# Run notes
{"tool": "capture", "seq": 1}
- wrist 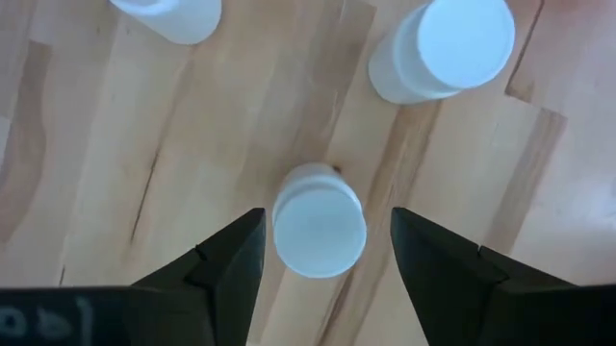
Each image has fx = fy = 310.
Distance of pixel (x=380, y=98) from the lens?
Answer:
about 0.180 metres
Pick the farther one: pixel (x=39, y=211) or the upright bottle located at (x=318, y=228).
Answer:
pixel (x=39, y=211)
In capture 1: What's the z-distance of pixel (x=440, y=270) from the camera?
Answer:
about 0.077 metres
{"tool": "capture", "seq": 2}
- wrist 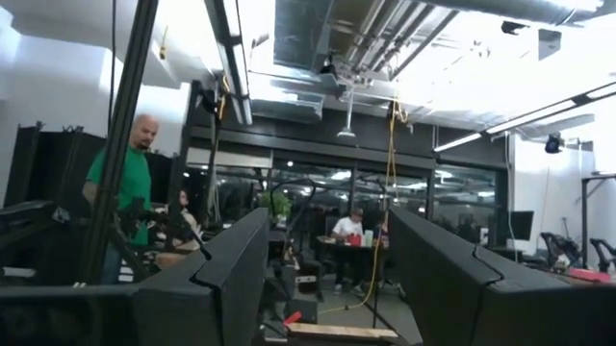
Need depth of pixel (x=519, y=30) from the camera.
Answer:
about 2.539 metres
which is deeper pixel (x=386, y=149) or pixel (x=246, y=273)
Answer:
pixel (x=386, y=149)
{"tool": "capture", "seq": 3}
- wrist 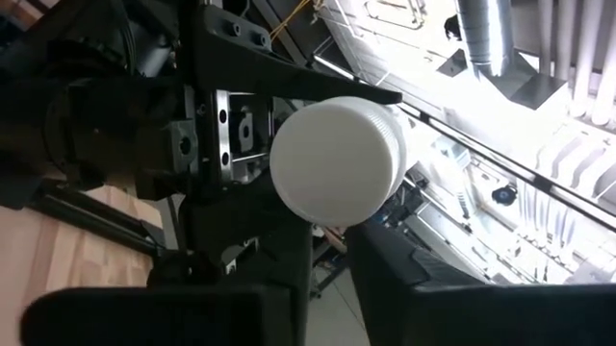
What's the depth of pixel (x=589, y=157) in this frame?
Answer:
about 2.381 metres
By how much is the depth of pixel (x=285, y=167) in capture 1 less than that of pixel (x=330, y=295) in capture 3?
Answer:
3.699 metres
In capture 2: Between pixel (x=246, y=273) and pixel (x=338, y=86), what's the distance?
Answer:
about 3.945 metres
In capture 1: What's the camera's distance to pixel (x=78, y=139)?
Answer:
about 0.179 metres
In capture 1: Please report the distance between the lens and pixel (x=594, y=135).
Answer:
about 0.185 metres
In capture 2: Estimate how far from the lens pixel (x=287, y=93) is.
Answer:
about 4.251 metres
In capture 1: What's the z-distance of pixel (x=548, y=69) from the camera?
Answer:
about 0.179 metres
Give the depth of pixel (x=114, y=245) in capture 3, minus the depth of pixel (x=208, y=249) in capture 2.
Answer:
0.498 metres
